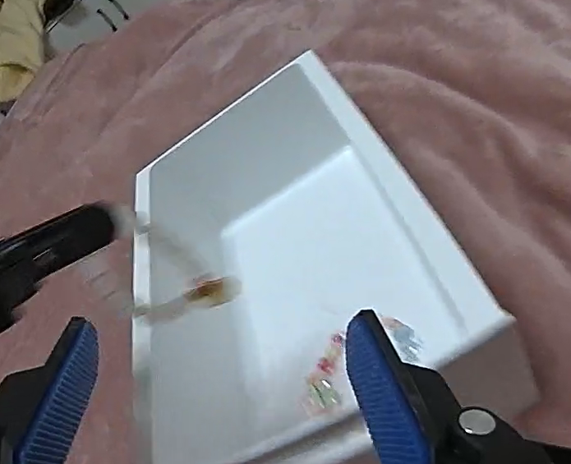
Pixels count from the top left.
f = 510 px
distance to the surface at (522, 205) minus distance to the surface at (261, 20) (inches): -16.0
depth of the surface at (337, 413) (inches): 7.5
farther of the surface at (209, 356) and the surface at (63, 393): surface at (209, 356)
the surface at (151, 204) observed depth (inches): 15.0
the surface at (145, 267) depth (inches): 12.9
